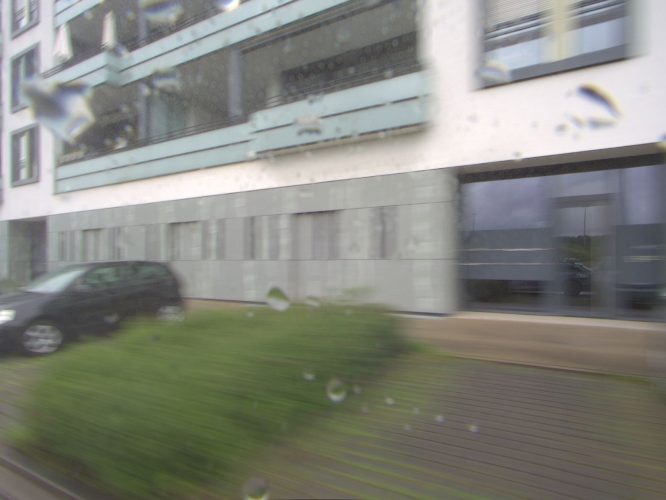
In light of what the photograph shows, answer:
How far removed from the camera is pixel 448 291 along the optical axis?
30.5 ft

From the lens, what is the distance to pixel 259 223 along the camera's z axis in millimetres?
11983

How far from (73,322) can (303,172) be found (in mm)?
6608

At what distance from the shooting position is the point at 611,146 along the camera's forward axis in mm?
7907

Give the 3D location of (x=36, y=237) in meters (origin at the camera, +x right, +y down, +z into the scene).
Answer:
(-15.74, -0.63, 21.05)

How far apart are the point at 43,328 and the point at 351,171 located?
730 cm

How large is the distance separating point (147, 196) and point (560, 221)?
1294 cm

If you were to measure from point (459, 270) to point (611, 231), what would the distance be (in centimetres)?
313

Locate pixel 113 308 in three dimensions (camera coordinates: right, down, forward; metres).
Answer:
(-4.05, 1.03, 7.34)

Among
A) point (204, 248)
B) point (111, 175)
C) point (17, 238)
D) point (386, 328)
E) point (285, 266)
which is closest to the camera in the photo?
point (386, 328)

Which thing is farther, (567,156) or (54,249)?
(54,249)

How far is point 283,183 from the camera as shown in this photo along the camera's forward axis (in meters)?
11.6

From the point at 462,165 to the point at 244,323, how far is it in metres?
6.40

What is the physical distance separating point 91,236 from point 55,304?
11517 mm

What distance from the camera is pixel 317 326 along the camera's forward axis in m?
4.81

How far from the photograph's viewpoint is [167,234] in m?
14.0

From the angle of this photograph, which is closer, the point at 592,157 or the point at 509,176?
the point at 592,157

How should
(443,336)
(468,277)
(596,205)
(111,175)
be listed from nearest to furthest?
(443,336), (596,205), (468,277), (111,175)

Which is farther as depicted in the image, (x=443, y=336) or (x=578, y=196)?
(x=578, y=196)

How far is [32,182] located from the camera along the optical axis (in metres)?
18.7

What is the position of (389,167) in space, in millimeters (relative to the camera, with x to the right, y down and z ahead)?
(1365, -1929, 10048)

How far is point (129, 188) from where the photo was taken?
49.7 feet

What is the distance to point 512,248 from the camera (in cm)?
965
